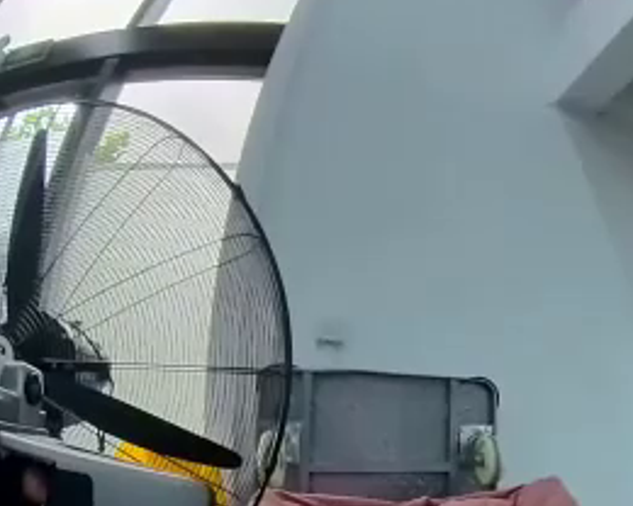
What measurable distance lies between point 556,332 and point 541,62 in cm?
135.2

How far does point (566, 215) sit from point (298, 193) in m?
1.034

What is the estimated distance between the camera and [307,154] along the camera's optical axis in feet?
4.698

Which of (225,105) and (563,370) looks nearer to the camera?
(563,370)

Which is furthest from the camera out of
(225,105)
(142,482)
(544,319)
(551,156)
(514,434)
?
(225,105)

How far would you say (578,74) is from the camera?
1.358 metres

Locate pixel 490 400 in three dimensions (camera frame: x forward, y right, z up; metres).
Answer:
(0.914, 0.483, -0.405)

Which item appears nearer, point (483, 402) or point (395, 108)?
point (483, 402)

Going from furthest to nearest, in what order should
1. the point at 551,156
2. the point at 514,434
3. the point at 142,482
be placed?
the point at 551,156 > the point at 514,434 > the point at 142,482

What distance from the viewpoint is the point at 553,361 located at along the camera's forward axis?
111.1cm

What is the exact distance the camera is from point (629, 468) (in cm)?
92.4

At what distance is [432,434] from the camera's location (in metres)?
0.892

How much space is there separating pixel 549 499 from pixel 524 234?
103.0cm

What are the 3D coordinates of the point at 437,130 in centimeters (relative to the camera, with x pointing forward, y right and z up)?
(146.1, 43.2, 49.9)

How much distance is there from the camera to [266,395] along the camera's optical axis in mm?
998

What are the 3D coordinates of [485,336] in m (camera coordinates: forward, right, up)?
(1.158, 0.566, -0.265)

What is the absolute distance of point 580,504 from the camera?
2.943 feet

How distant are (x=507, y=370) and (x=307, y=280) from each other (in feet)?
2.457

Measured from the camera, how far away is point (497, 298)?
47.48 inches

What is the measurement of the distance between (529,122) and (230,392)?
1.568 metres

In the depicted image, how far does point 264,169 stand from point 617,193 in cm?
147.4

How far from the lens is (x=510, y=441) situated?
3.341 feet

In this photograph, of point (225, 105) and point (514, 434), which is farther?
point (225, 105)
